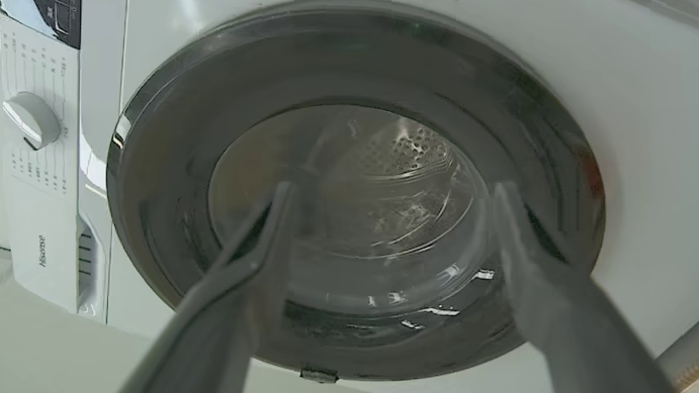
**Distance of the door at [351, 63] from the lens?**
roughly 38.2 centimeters

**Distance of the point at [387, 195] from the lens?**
roughly 58.0 centimeters

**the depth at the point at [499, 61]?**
roughly 36.2 centimeters

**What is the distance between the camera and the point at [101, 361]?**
roughly 144.0 centimeters

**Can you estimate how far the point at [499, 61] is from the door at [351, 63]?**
roughly 11.2 centimeters

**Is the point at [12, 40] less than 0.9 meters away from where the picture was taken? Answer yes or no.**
yes

